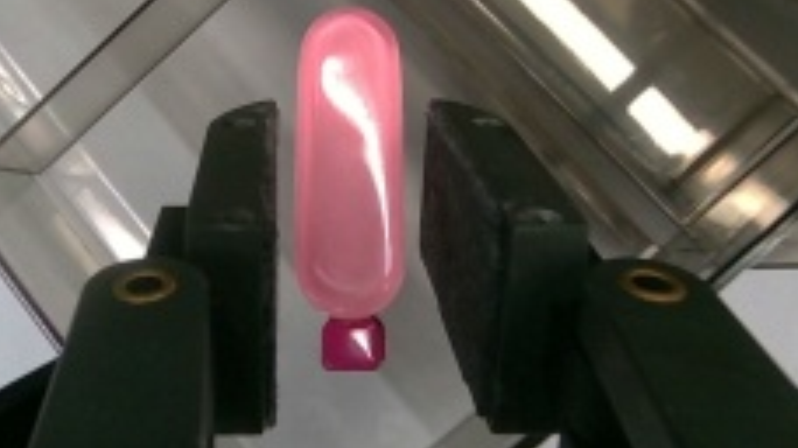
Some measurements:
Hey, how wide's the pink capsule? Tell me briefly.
Around 1.3 cm, I'd say.
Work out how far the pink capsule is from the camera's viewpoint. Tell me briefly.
Around 8.9 cm.
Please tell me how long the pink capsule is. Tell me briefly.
About 4.2 cm, I think.
